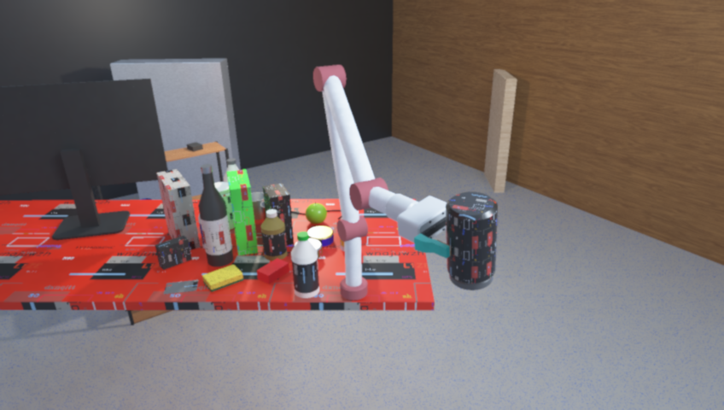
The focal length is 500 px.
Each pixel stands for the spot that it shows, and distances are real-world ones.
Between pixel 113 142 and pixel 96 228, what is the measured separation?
0.990 feet

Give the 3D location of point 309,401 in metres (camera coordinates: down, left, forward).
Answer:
(0.865, 0.231, 2.202)

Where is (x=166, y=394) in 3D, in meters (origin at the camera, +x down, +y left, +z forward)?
(0.851, 0.878, 2.254)

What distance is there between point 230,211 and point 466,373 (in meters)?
1.386

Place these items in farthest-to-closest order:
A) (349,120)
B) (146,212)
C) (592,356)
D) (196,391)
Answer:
(592,356) > (196,391) > (146,212) > (349,120)

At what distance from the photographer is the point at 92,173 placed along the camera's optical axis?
1.650 m

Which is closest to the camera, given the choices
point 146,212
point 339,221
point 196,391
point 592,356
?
point 339,221

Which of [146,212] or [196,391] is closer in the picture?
[146,212]

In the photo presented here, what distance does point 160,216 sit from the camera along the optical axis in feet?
5.856

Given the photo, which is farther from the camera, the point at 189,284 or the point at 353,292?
the point at 189,284

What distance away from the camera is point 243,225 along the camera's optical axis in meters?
1.492

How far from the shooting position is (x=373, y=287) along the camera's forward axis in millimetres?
1363

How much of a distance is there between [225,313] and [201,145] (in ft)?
3.053

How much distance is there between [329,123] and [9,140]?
3.523 ft

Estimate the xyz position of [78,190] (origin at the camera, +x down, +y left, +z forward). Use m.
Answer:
(-0.049, 0.927, 1.635)

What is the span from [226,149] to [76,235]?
3.659 ft

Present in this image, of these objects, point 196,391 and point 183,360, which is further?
point 183,360

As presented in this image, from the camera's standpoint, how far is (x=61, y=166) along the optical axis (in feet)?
5.312

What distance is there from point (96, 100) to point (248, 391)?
4.587 ft

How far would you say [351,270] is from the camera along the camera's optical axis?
128.5 centimetres

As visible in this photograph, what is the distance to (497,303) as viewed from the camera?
283.3cm

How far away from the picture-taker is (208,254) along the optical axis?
1.459m

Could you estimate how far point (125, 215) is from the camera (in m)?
1.772
